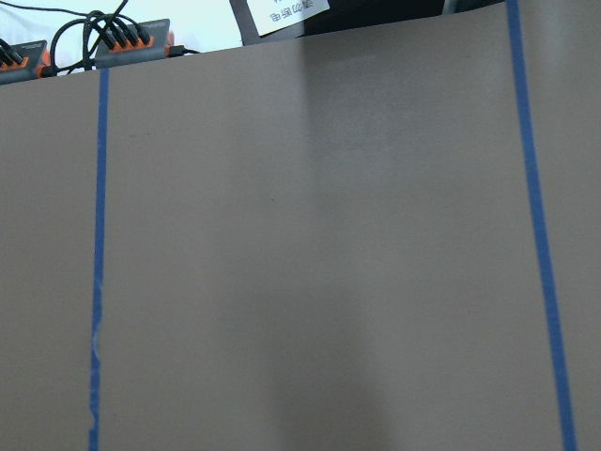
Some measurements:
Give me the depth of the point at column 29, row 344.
41.8 centimeters.
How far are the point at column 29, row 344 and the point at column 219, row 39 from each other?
37.7 centimeters.
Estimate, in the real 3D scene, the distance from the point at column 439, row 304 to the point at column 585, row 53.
25.6 centimeters.
